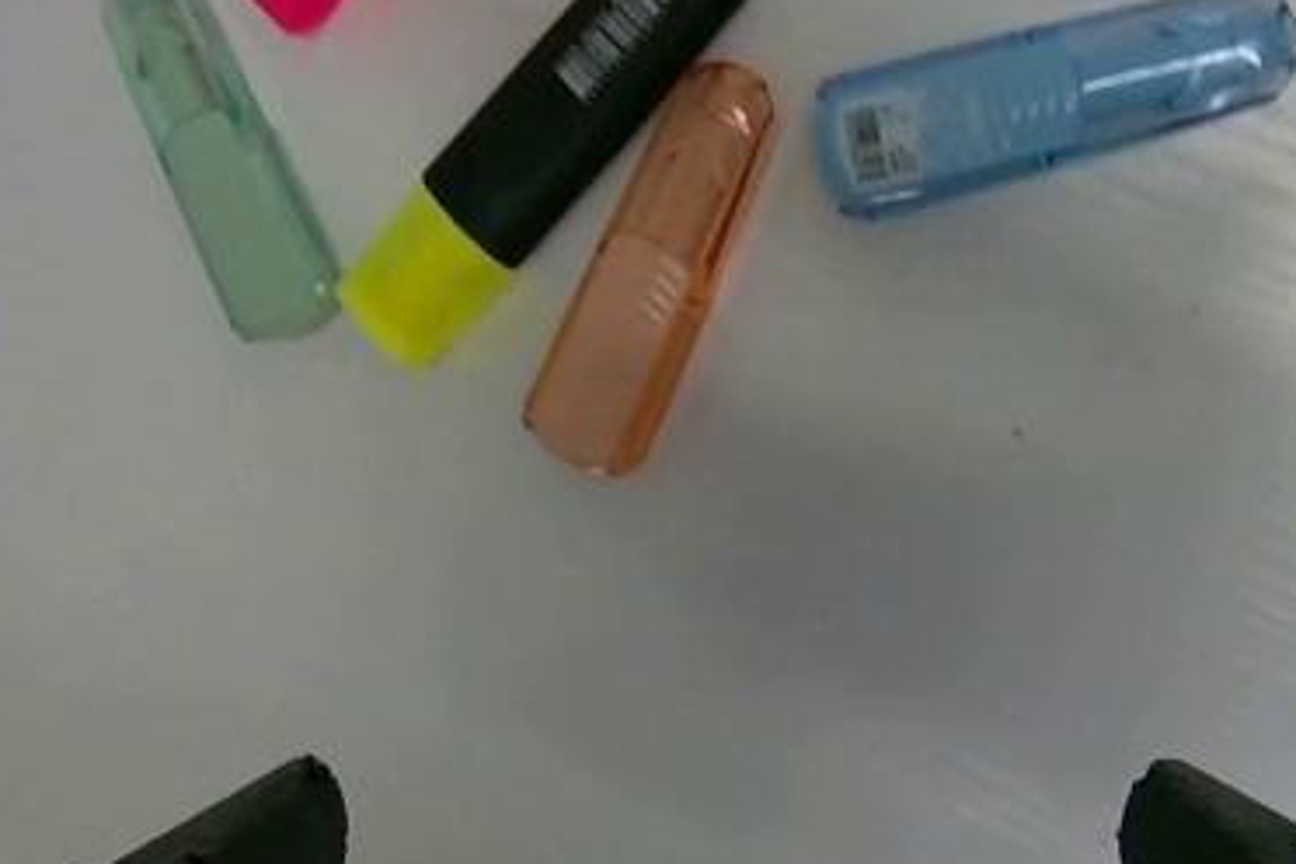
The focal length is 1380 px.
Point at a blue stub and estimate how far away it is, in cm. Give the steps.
Position in the image: (1057, 99)
Edges: (1041, 27), (1073, 159)
Apparent span = √((1073 - 1041)² + (159 - 27)²) = 136 px
Real span ≈ 2.4 cm
Distance = focal length · real span / apparent span = 1380 · 2.4 / 136 = 24.4 cm
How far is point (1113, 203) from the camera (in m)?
0.252
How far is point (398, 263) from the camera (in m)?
0.281
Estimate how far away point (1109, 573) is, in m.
0.268
